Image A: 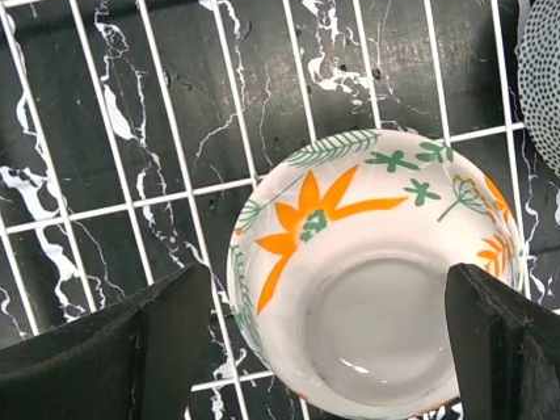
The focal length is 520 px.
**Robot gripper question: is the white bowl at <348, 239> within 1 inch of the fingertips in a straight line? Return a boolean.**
true

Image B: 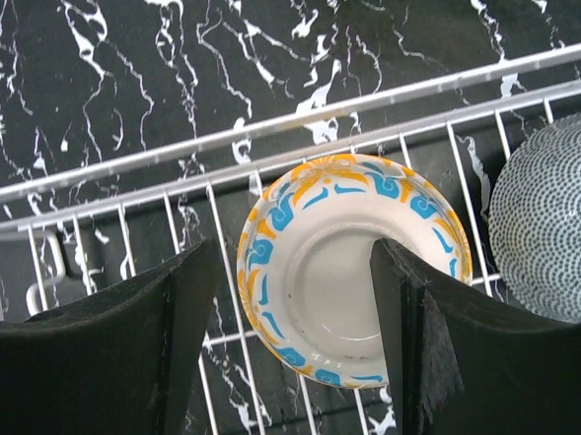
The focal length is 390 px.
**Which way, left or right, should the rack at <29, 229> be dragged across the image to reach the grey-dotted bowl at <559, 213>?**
right

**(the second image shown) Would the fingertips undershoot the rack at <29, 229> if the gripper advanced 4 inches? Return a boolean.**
false

